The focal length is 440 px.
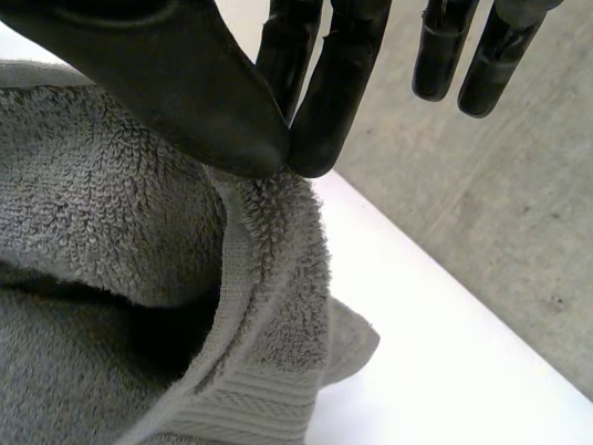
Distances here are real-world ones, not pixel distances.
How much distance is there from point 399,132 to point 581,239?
33.3 cm

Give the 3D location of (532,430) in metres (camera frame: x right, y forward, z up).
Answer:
(0.244, 0.448, -0.215)

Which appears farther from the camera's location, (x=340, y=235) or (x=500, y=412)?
(x=340, y=235)

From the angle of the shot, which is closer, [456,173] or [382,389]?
[382,389]

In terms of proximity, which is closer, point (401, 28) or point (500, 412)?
point (500, 412)

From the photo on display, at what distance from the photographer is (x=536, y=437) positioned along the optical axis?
0.440 m

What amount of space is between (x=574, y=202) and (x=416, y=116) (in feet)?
0.934

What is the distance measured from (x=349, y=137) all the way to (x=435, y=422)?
57.3 centimetres

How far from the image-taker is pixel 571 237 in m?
0.590

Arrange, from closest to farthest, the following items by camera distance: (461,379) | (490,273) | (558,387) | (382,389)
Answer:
(382,389)
(461,379)
(558,387)
(490,273)

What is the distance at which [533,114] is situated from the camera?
623 mm

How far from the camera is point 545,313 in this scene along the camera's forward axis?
61.0 cm

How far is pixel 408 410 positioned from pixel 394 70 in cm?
59.9

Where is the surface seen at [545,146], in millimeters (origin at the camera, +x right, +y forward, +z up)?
(358, 611, 109)

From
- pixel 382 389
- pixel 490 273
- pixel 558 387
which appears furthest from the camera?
pixel 490 273

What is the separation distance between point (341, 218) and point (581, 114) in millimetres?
362

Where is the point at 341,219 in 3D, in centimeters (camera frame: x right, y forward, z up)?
(6.8, 65.8, 0.4)

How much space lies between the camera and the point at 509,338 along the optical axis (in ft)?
1.989

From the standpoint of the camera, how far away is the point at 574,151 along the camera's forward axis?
587 millimetres

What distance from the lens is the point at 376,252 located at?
2.029ft

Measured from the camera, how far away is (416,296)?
1.868ft

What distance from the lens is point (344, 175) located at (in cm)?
85.0

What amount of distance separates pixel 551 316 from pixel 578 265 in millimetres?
81
